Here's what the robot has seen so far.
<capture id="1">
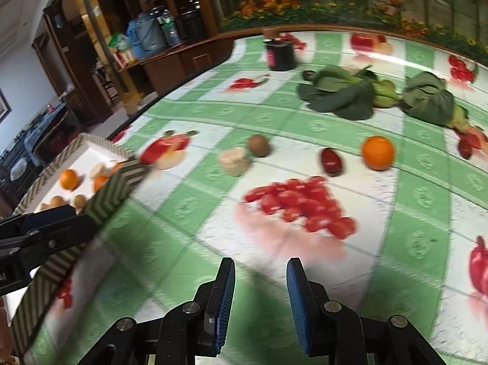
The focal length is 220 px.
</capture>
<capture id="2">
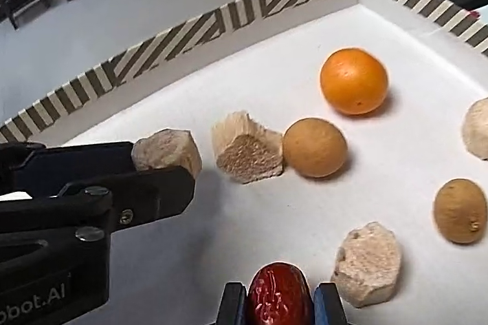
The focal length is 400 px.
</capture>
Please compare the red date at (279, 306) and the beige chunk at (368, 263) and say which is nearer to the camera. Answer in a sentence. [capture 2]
Pretty sure it's the red date.

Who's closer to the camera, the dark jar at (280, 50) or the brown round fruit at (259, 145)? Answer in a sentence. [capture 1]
It looks like the brown round fruit is nearer.

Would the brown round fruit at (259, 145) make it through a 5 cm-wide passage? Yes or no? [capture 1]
yes

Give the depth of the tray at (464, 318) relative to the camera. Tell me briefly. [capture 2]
About 13.5 cm from the camera.

